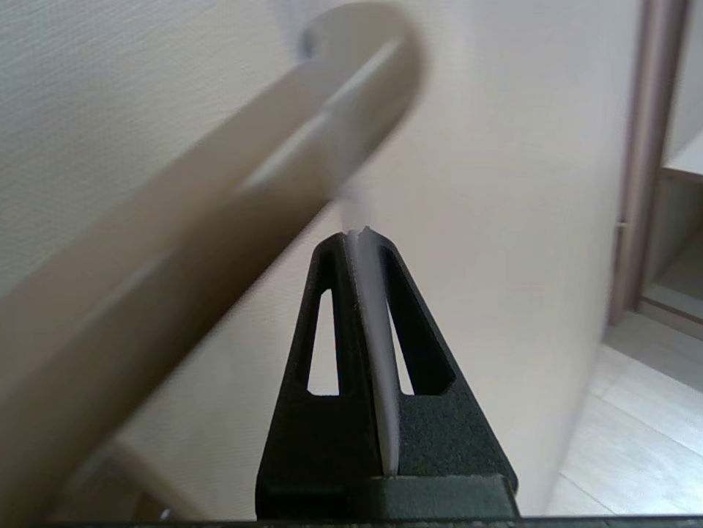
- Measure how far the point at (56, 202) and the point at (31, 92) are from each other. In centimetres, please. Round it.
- Looks like 4 cm.
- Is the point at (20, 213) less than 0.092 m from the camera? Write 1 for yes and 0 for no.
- 0
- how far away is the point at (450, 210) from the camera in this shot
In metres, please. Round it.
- It's 0.40 m away.
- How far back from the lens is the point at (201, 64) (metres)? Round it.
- Roughly 0.20 m.
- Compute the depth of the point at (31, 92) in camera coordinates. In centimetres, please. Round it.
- It's roughly 16 cm from the lens.
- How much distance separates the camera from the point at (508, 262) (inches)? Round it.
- That's 21 in.
